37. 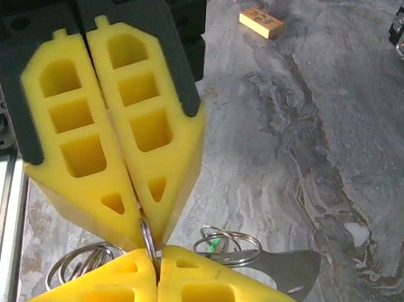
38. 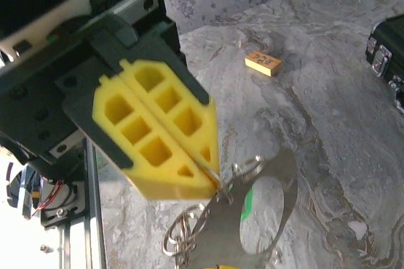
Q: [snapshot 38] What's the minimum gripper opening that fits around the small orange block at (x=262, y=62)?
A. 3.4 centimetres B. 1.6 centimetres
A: A.
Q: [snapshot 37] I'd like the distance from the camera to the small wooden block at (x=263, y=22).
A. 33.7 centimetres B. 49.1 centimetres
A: B.
